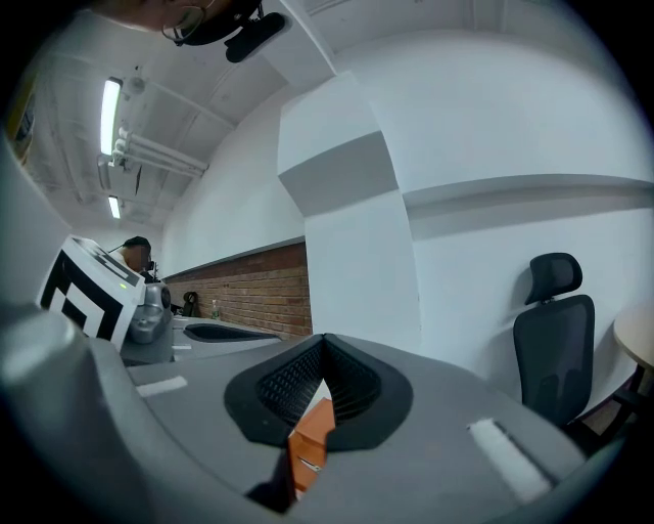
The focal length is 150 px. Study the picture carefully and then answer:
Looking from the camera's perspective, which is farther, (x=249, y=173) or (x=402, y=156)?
(x=249, y=173)

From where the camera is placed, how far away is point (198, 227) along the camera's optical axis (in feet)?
4.813

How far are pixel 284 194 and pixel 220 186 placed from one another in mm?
1033

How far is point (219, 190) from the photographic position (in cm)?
127.4

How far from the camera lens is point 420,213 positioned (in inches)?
23.57

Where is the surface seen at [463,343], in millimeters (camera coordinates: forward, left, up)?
(472, -559, -357)

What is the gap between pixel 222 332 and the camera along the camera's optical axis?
0.131m

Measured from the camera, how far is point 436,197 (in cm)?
51.4

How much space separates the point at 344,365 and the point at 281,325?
985mm

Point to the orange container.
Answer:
(310, 445)

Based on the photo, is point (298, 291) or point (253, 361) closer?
point (253, 361)

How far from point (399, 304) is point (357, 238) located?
26.4 cm

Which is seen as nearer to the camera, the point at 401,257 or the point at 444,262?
the point at 401,257

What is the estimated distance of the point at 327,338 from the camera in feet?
0.330

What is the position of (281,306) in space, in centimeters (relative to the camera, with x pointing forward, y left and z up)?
(93.7, 30.7, -31.1)

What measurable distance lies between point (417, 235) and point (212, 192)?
193.1 centimetres

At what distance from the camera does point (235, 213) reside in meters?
1.048

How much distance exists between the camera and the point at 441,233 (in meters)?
0.555
